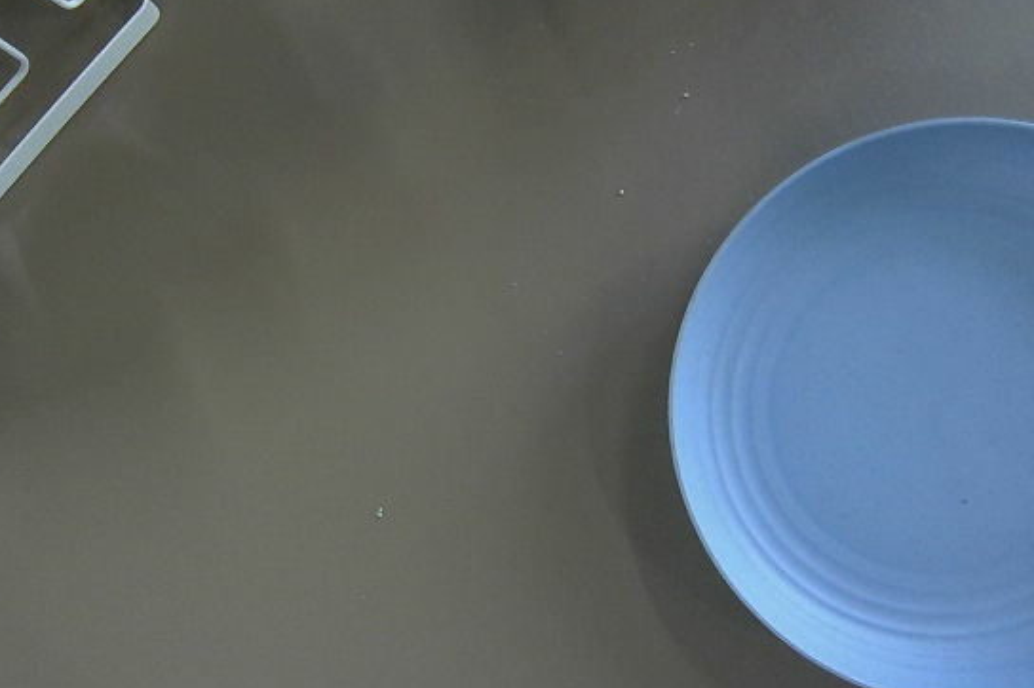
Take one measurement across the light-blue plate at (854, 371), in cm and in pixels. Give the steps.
Real span ≈ 20.8 cm
Edge pixels: (852, 143), (852, 679)
Apparent span = 679 - 143 = 536 px
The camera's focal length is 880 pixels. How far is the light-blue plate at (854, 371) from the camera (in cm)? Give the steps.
Depth = focal length · real span / apparent span = 880 · 20.8 / 536 = 34.1 cm
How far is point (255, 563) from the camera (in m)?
0.39
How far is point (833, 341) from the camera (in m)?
0.36
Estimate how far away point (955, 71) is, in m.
0.37
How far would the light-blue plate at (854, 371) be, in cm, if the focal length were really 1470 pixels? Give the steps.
Depth = focal length · real span / apparent span = 1470 · 20.8 / 536 = 57.0 cm
